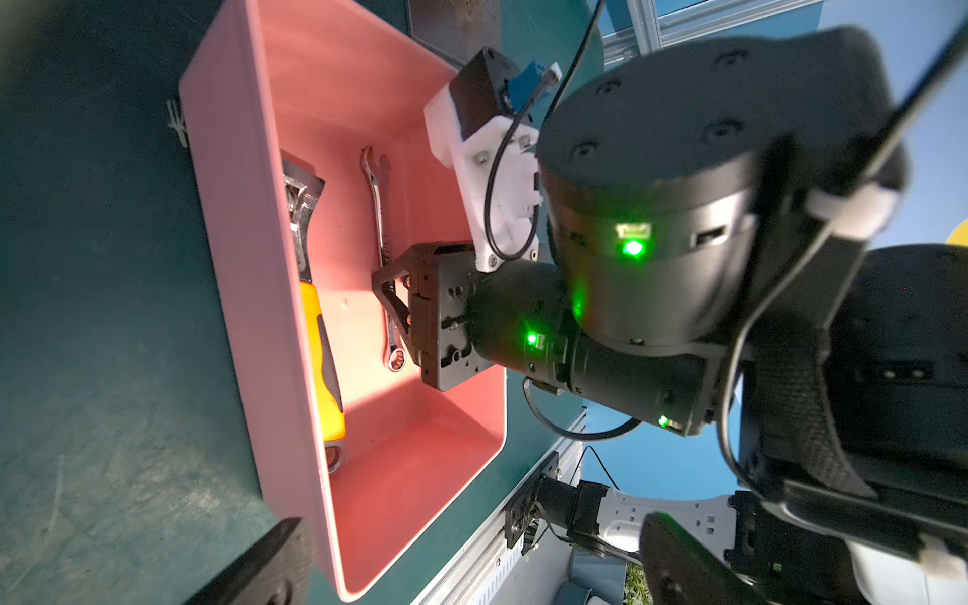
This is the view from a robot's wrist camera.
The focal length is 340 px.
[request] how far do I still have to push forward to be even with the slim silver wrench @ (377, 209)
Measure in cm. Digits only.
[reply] 17.8
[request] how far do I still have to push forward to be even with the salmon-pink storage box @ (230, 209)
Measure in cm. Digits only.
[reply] 7.9
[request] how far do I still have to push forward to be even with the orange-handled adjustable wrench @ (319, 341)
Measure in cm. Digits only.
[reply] 10.8
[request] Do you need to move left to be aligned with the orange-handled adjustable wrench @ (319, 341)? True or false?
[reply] true
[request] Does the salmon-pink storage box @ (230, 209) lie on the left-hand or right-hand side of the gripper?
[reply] left
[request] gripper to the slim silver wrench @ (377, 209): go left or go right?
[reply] left
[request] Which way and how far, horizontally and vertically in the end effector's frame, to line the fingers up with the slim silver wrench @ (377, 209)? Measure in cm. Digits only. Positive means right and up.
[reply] [-7.1, 4.2]
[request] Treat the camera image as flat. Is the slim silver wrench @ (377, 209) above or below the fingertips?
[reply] above
